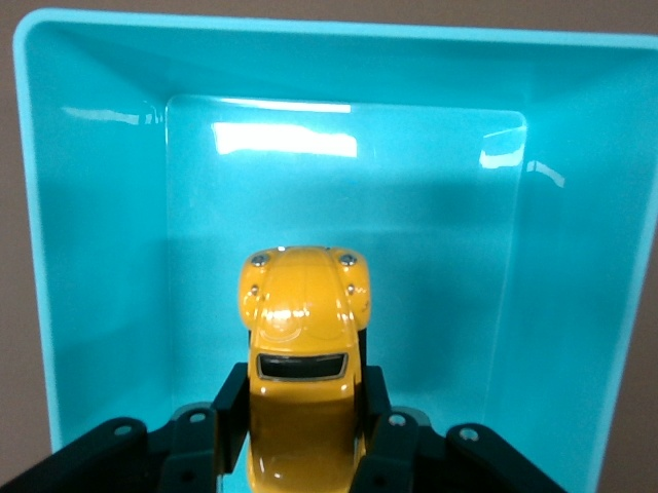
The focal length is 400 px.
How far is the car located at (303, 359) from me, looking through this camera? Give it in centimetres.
13.1 cm
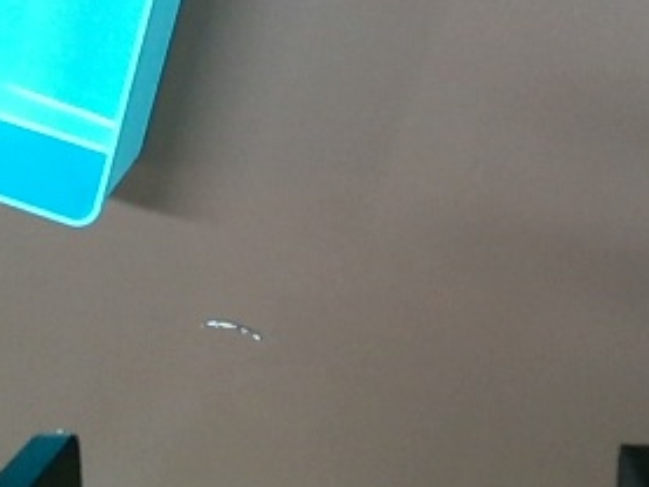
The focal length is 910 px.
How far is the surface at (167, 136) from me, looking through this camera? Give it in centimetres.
61.9 cm
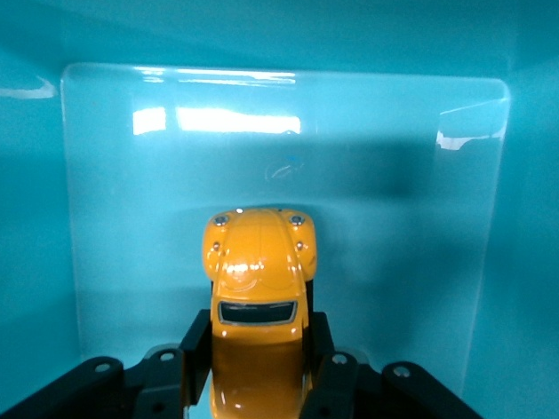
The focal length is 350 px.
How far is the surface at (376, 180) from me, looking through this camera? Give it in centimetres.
17.4 cm
